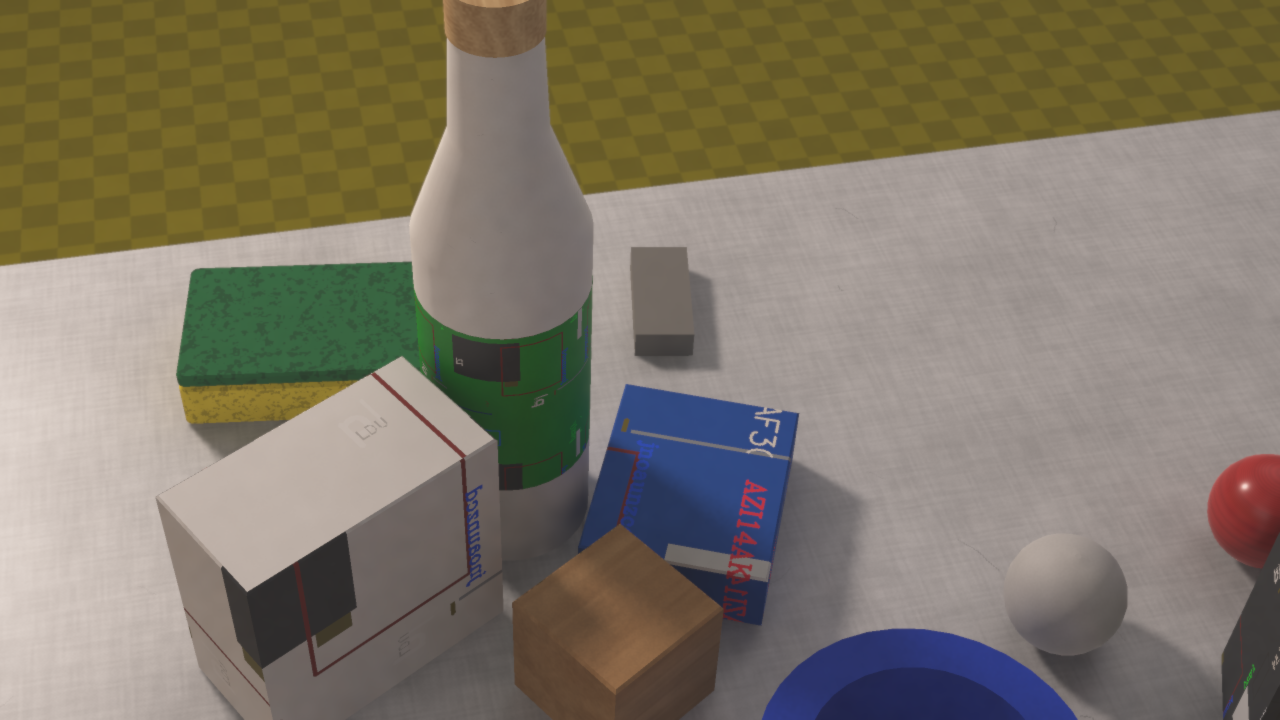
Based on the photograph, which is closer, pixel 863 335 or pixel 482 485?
pixel 482 485

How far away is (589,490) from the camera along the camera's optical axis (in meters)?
0.658

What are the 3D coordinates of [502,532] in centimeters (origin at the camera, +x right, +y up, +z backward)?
(-5.0, -6.3, -62.1)

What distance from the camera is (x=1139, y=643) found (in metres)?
0.616

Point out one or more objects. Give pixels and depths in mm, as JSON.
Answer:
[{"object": "box", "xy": [339, 549], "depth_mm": 523}, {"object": "sponge", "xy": [290, 336], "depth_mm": 673}]

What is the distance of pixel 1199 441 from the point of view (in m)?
0.688

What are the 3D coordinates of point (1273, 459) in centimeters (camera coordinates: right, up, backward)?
(23.3, -3.7, -62.6)

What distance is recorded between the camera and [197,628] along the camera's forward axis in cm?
56.9

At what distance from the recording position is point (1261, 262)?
767mm

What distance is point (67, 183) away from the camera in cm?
206.5

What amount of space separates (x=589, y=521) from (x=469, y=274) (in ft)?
0.395

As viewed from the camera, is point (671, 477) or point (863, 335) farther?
point (863, 335)

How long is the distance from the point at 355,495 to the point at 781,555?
0.181 m

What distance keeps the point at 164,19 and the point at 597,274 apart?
68.63 inches

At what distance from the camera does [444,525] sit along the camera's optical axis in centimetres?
55.7

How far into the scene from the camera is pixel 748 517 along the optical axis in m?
0.616

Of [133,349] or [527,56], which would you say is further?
[133,349]
